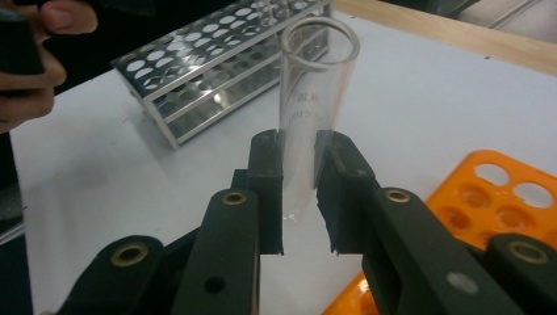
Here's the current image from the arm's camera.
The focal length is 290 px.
The estimated depth of the metal rack at <217, 66> from the camera is 30.5 cm.
The vector from pixel <346, 54> to the metal rack at <217, 66> has a length of 26.0 cm.
In this image, pixel <505, 197> is behind pixel <281, 154> by roughly 7.7 cm.
Comparing pixel <346, 54> and pixel <400, 42>, the smaller distance from the camera belongs to pixel <346, 54>.
Of the two, pixel <530, 194> and pixel <507, 87>, the farther is pixel <507, 87>.
The distance of pixel <507, 87> from pixel <281, 154> is about 31.7 cm.
